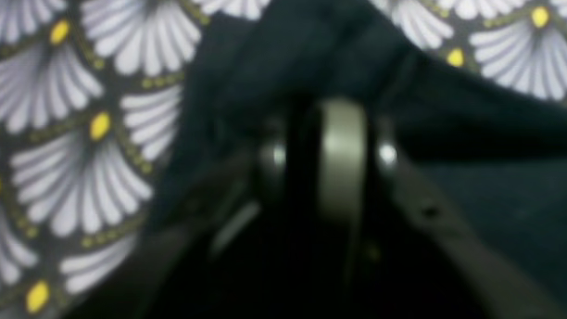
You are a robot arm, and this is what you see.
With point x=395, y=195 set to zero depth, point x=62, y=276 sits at 0.055 metres.
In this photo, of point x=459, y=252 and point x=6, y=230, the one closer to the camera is point x=459, y=252.
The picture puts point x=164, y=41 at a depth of 0.164 metres.
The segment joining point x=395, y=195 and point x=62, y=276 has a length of 0.104 metres.
